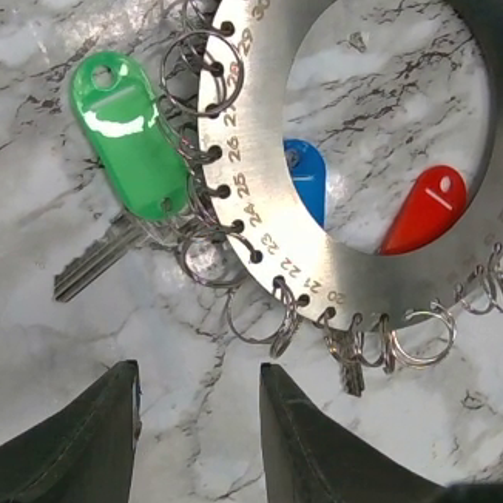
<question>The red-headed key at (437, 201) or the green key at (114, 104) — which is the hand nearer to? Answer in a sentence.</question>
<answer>The green key is the nearer one.</answer>
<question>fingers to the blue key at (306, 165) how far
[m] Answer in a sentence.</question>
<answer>The gap is 0.080 m.</answer>
